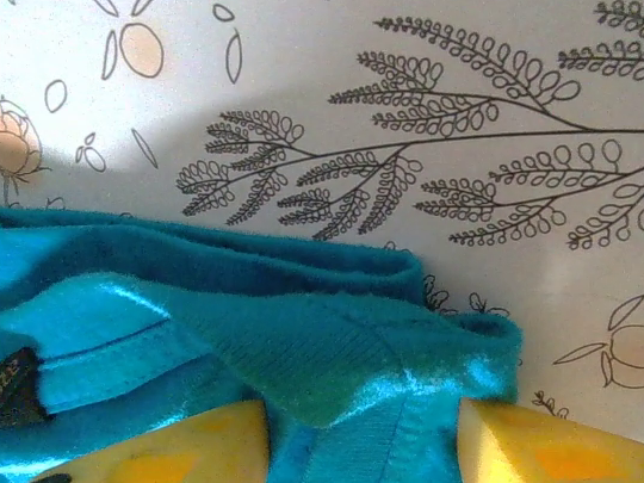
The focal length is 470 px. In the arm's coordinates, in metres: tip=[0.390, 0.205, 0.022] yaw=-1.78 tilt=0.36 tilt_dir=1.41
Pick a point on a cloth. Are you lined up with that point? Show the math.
Cloth: pixel (308, 330)
Spot straight below the gripper: (363, 421)
Gap right in the picture ≈ -0.007 m
Gap up in the picture ≈ 0.026 m
Picture right, in the arm's axes = (cos(yaw), sin(yaw)) = (cos(-1.78), sin(-1.78)) = (-0.208, -0.978)
Picture up, in the arm's axes = (-sin(yaw), cos(yaw)) = (0.978, -0.208)
Move = gap right × picture right + gap up × picture up = -0.007 × (-0.208, -0.978) + 0.026 × (0.978, -0.208) = (0.027, 0.001) m
Target = tip + move = (0.390, 0.205) + (0.027, 0.001) = (0.417, 0.206) m
Distance to move = √(0.027² + 0.001²) = 0.027 m
Lined up (within 0.02 m)? 0.027 ≥ 0.02, so no
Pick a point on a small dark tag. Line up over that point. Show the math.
Small dark tag: pixel (5, 400)
Spot straight below the gripper: (363, 421)
Gap right in the picture ≈ -0.073 m
Gap up in the picture ≈ 0.001 m
Picture right, in the arm's axes = (cos(yaw), sin(yaw)) = (cos(-1.78), sin(-1.78)) = (-0.208, -0.978)
Picture up, in the arm's axes = (-sin(yaw), cos(yaw)) = (0.978, -0.208)
Move = gap right × picture right + gap up × picture up = -0.073 × (-0.208, -0.978) + 0.001 × (0.978, -0.208) = (0.016, 0.071) m
Target = tip + move = (0.390, 0.205) + (0.016, 0.071) = (0.406, 0.276) m
Distance to move = √(0.016² + 0.071²) = 0.073 m
Lined up to begin with (within 0.02 m)? 0.073 ≥ 0.02, so no
